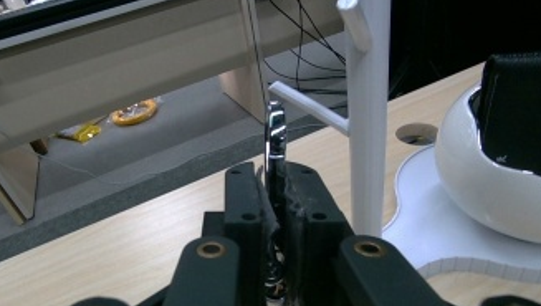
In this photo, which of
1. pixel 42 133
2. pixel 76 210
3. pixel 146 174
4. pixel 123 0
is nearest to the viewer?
pixel 123 0

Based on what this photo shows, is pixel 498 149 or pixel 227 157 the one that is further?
pixel 227 157

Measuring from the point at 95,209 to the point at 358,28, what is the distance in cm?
151.9

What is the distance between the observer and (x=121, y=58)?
1.361 metres

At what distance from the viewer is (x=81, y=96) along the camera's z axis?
1346 mm

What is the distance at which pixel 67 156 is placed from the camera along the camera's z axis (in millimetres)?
1829

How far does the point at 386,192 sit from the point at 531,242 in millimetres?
117

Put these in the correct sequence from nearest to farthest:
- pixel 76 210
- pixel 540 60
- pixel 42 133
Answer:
pixel 540 60, pixel 42 133, pixel 76 210

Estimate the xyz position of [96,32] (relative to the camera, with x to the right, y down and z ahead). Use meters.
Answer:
(-0.635, -0.442, 1.276)

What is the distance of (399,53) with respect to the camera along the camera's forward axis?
1.449m

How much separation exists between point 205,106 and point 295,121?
0.590 meters

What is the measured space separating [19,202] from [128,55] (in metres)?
0.764

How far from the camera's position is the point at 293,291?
0.286ft

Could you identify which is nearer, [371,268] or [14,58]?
[371,268]

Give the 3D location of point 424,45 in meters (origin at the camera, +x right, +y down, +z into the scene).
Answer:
(0.550, -0.386, 1.356)

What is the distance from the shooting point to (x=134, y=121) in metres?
2.027

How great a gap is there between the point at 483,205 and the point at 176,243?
0.258 metres

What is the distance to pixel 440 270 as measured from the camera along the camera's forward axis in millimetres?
278

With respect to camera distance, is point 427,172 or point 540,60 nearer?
point 540,60

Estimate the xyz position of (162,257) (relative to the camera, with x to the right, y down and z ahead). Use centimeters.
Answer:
(-10.2, 9.9, 32.9)

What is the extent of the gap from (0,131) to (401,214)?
146.6 centimetres

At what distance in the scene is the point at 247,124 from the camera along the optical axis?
6.033 ft

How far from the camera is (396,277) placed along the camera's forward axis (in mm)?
64
